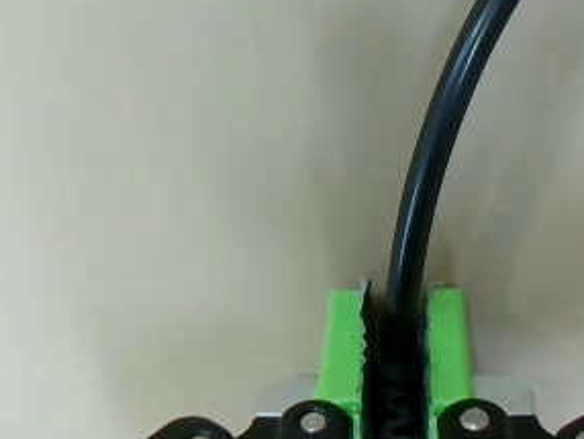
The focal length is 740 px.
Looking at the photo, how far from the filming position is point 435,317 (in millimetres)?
132

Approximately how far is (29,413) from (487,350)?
0.116 metres

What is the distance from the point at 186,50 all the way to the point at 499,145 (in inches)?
2.73

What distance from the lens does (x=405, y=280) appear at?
0.454 ft

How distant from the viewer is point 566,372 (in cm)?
16.2

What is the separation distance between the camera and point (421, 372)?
5.38 inches

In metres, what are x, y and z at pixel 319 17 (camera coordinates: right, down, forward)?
(0.005, -0.041, 0.148)

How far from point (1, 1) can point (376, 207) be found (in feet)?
0.318

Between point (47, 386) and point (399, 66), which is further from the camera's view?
point (47, 386)

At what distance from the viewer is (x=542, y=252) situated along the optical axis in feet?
0.510

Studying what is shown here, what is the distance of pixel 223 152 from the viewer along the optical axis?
15.8 centimetres

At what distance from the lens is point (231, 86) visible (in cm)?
15.4

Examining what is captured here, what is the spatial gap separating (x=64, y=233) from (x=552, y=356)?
0.380 ft

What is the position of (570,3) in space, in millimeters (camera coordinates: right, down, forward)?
(57, -44, 141)

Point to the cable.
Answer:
[446, 107]

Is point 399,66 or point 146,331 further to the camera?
point 146,331

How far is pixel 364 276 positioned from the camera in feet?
0.529
